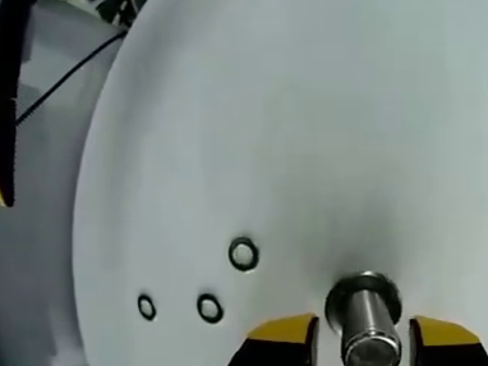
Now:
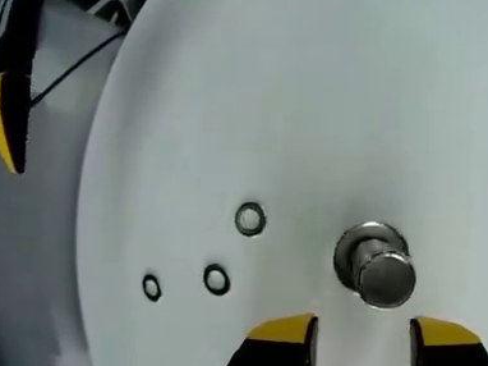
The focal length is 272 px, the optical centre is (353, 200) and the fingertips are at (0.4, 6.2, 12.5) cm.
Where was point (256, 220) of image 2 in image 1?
[250, 256]
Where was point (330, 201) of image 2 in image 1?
[327, 233]
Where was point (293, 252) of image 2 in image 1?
[287, 284]
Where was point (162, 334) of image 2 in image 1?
[158, 352]
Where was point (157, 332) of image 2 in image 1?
[153, 349]
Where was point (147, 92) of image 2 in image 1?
[144, 102]
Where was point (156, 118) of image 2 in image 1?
[152, 132]
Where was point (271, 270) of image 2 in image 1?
[265, 300]
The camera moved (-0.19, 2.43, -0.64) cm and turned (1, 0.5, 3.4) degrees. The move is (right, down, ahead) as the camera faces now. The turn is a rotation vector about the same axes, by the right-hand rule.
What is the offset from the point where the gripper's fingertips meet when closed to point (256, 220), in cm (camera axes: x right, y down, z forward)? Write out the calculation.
In image 1: (250, 256)
Lens distortion: small
With the camera's turn undone = (250, 256) rotated by (-1, -0.5, -3.4) degrees = (251, 267)
Parallax in y = 267 − 220 = 47 px
Pixels from centre = 267 − 200 = 67 px
Depth = (focal length × move down − pixels from centre × move ahead) / parallax = (272 × 2.43 − 67 × (-0.64)) / 47 = (660.96 − (-42.88)) / 47 = 703.84 / 47 = 15.0 cm
Right of the camera ≈ -5.6 cm
Down from the camera ≈ 1.1 cm
Offset = (right, down, depth) − fingertips = (-5.6, 1.1, 15.0) − (0.4, 6.2, 12.5) = (-6.0, -5.1, 2.5) cm
Would the fingertips close on that exact spot? no
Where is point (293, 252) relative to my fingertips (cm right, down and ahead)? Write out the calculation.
In image 1: (287, 284)
Lens distortion: too large to triangulate
Depth by eye ≈ 14.1 cm
Right of the camera = (x − centre x) × depth / focal length = (293 − 353) × 14.1 / 272 = -3.1 cm
Down from the camera = (y − centre y) × depth / focal length = (252 − 200) × 14.1 / 272 = 2.7 cm
Offset = (right, down, depth) − fingertips = (-3.1, 2.7, 14.1) − (0.4, 6.2, 12.5) = (-3.5, -3.5, 1.6) cm
Would the fingertips close on that exact spot? no
